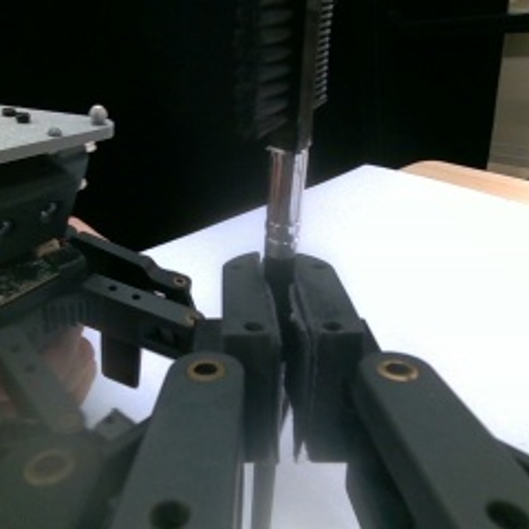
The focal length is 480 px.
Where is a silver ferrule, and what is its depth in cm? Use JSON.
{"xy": [287, 162], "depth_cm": 8.5}
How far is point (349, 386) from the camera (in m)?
0.079
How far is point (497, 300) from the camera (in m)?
0.322
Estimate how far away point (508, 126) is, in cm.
148.4
